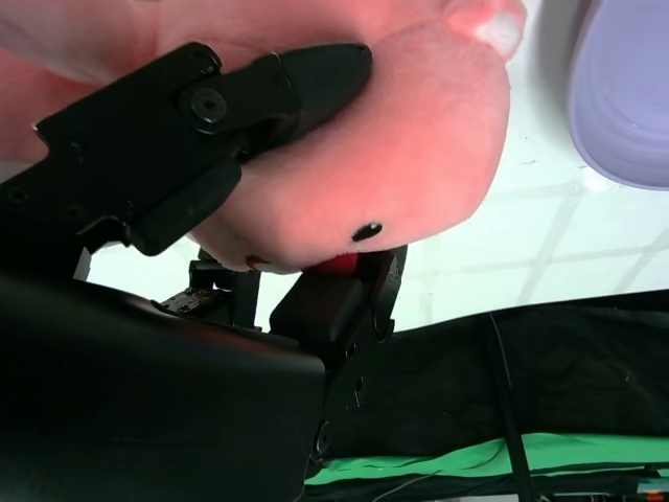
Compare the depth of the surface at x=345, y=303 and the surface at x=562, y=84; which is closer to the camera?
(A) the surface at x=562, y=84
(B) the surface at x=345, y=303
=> B
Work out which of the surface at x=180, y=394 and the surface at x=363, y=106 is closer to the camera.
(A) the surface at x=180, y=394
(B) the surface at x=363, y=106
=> A
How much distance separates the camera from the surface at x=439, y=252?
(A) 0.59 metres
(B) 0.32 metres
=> B
